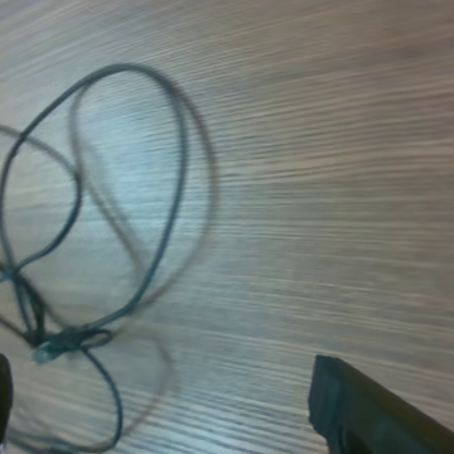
gripper to the knot: go left or go right? left
if the hand moves 8 cm straight ahead, does it still fall short of the knot yes
